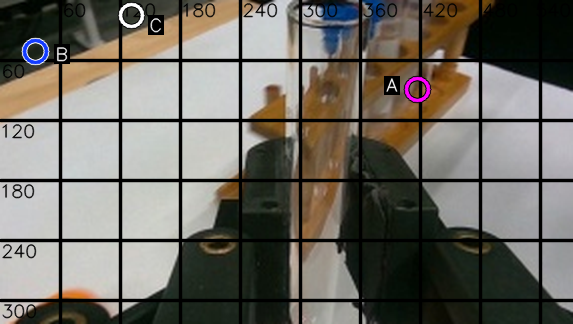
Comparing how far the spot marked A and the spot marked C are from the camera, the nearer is the spot marked A.
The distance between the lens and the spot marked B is 174.4 cm.
